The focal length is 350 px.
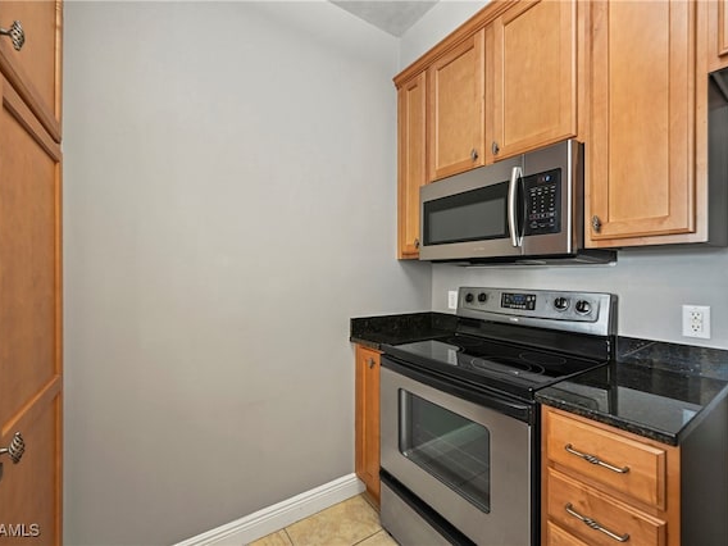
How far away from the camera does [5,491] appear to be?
28.8 inches

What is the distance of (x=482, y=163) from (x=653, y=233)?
0.75m

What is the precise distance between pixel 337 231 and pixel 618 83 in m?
1.35

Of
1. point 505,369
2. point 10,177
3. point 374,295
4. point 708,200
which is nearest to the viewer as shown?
point 10,177

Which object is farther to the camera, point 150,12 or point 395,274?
point 395,274

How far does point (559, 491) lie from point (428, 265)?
1.52 m

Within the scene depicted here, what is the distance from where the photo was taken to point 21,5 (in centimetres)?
81

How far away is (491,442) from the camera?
1.24 metres

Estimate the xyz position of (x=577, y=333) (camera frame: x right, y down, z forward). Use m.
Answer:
(0.94, 0.27, 1.57)

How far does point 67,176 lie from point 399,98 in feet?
5.73

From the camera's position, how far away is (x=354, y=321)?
6.77 feet

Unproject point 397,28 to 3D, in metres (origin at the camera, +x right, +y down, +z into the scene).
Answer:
(0.21, -1.53, 2.22)

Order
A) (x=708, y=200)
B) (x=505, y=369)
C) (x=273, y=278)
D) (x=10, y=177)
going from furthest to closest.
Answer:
(x=273, y=278)
(x=505, y=369)
(x=708, y=200)
(x=10, y=177)

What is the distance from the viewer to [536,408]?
3.69 ft

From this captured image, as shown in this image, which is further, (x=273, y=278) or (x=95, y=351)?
(x=273, y=278)

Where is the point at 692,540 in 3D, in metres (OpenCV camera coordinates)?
(0.87, 0.71, 0.95)

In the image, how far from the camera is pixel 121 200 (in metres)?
1.43

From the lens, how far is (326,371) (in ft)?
6.47

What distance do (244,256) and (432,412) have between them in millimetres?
1129

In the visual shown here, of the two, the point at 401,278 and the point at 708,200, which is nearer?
the point at 708,200

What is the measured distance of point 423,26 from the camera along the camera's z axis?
2.15m

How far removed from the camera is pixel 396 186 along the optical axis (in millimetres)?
2222

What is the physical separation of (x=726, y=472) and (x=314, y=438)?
1664mm
